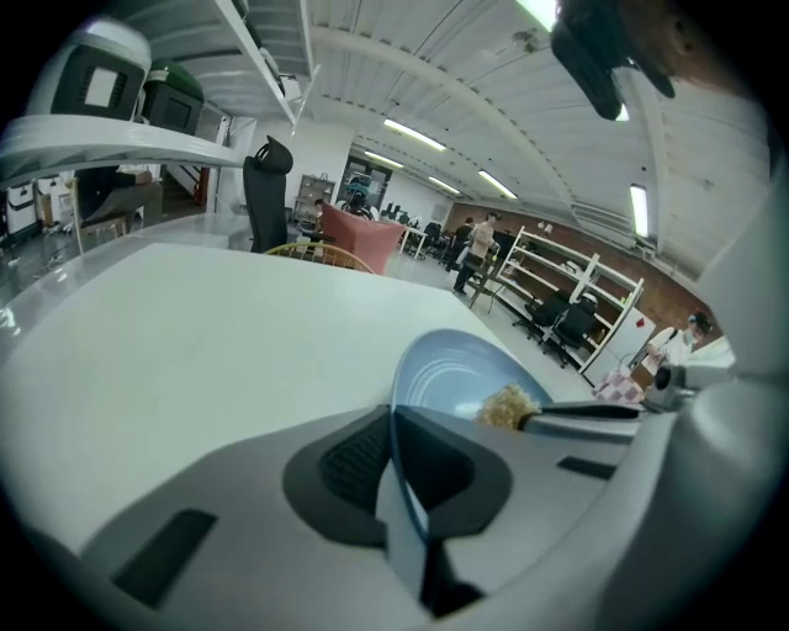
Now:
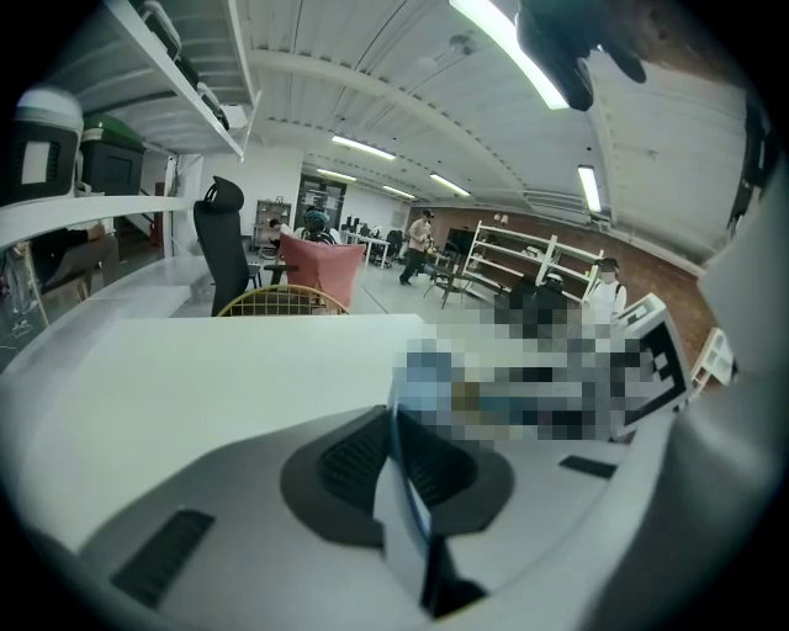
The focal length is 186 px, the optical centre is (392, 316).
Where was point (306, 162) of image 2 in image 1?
[355, 143]
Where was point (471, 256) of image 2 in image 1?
[508, 261]
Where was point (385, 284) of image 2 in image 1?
[416, 274]
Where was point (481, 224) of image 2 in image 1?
[523, 230]
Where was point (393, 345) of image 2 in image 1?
[424, 311]
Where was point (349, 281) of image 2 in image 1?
[382, 262]
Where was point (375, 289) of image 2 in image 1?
[406, 276]
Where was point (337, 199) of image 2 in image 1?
[380, 184]
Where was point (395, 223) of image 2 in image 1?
[435, 216]
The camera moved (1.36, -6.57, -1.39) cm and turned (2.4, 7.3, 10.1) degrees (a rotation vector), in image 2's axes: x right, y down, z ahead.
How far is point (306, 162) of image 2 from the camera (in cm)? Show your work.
In image 1: (355, 143)
Lens distortion: too large to triangulate
Depth: about 410.7 cm
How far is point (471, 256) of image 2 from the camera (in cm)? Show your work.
In image 1: (508, 261)
Lens distortion: too large to triangulate
Depth: about 465.8 cm
